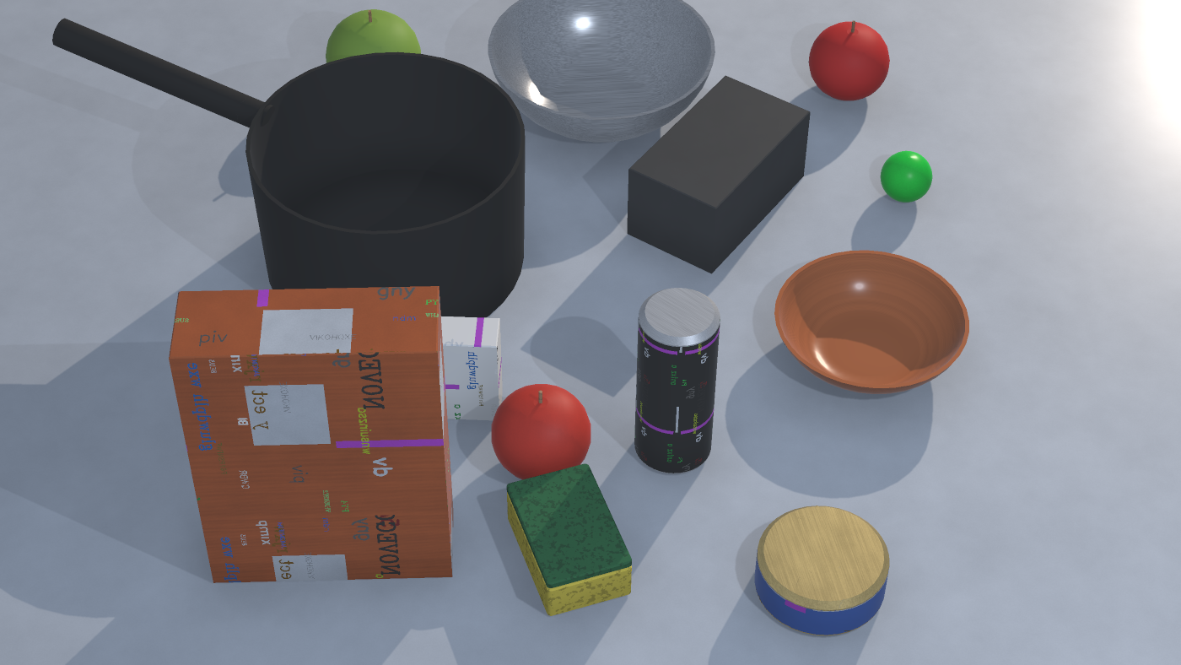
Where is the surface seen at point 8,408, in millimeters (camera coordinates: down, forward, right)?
(53, 1480, -410)

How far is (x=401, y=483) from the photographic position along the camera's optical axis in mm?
1308

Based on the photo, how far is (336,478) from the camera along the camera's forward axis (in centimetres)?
130.3

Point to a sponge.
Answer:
[568,539]

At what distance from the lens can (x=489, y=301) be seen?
1.537m

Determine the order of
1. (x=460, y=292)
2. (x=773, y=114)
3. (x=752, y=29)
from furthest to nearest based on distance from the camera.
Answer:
1. (x=752, y=29)
2. (x=773, y=114)
3. (x=460, y=292)

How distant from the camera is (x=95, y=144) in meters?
1.678

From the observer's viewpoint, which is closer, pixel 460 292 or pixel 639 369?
pixel 639 369

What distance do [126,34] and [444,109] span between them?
34.0 centimetres

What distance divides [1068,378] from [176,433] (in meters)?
0.632

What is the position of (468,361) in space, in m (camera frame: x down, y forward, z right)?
(0.020, 1.432, -0.083)

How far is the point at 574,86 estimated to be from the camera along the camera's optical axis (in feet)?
5.665

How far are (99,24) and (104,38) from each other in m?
0.249

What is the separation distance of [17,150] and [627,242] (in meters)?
0.495

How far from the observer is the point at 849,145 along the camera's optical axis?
168.3cm

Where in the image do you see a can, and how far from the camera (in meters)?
[822, 570], 1.340 meters

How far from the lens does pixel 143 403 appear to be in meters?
1.484

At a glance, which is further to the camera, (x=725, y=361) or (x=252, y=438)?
(x=725, y=361)

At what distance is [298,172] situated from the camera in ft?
5.270
